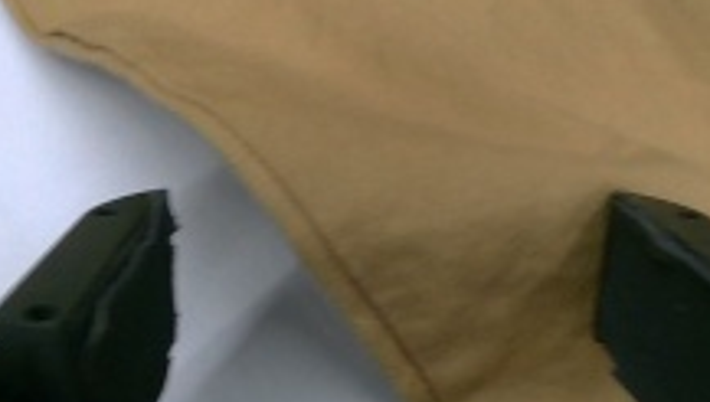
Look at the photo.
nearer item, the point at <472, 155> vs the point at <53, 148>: point at <472, 155>
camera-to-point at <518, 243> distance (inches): 4
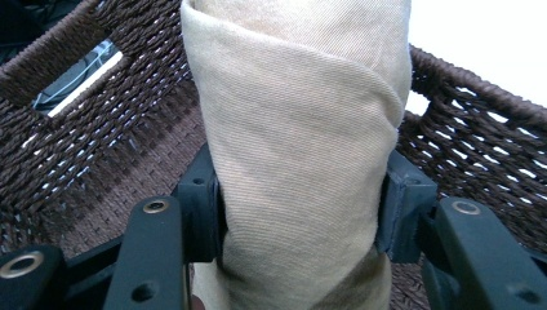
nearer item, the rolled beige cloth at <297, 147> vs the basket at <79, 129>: rolled beige cloth
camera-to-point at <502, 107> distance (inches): 5
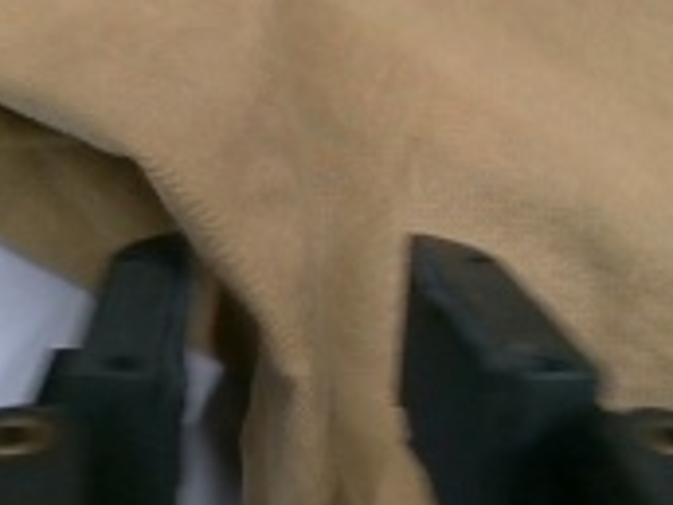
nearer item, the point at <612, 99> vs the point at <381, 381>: point at <381, 381>
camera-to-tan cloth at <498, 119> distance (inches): 7
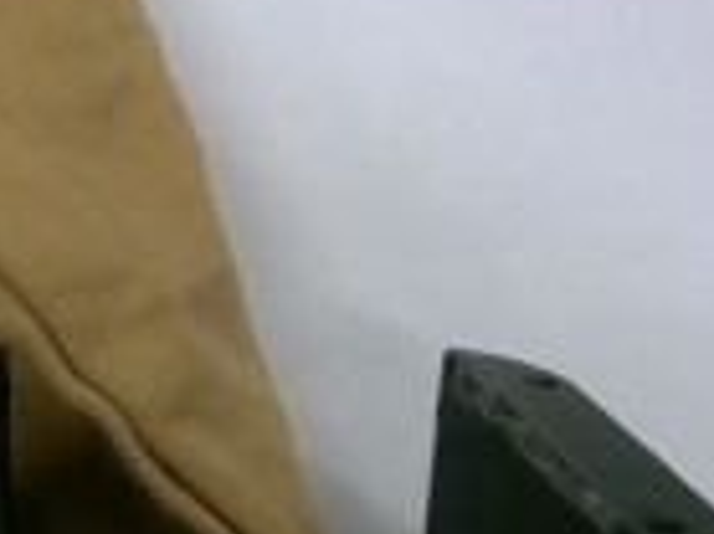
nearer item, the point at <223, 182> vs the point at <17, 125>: point at <17, 125>
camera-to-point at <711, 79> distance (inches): 6
